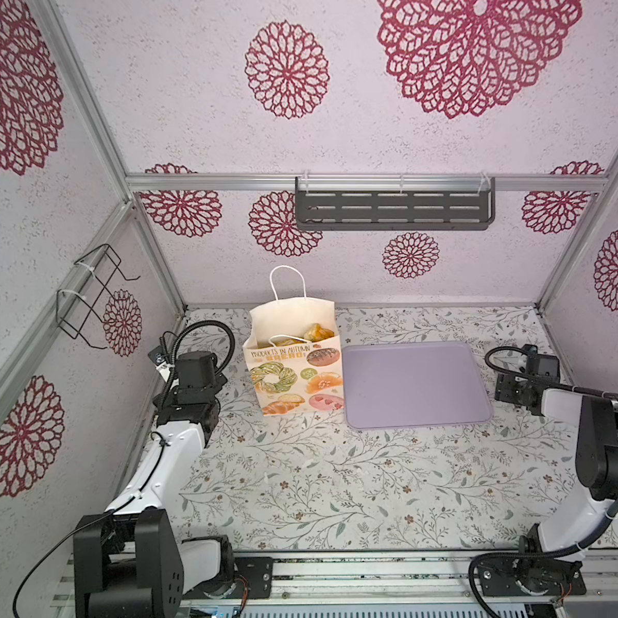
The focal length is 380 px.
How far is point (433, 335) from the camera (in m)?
1.172
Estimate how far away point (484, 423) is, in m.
0.973
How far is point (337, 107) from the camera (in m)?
0.832
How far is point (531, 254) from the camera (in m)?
1.137
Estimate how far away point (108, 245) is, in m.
0.847
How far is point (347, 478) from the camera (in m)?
0.885
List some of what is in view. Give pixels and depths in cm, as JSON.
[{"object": "printed white paper bag", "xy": [294, 356], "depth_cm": 83.1}, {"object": "knotted golden bun", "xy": [315, 333], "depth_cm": 90.1}]
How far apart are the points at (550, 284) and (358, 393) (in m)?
0.709
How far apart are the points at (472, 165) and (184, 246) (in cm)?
80.7
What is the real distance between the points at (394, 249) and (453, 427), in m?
0.533
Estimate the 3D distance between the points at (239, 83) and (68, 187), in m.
0.409
